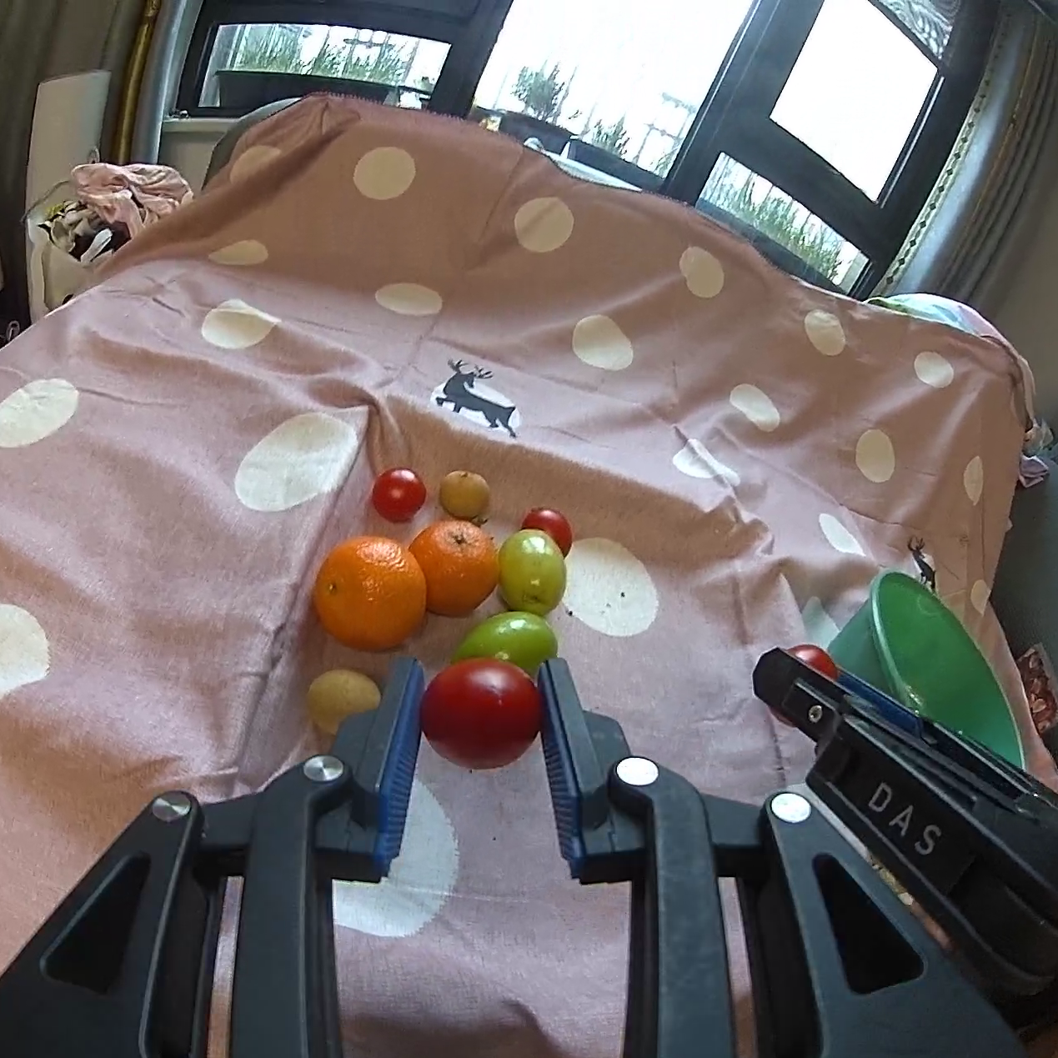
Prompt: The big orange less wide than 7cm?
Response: Yes.

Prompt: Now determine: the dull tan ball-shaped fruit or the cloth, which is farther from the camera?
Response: The dull tan ball-shaped fruit.

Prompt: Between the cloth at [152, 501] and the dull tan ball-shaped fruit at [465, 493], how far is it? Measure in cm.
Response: Roughly 16.3cm.

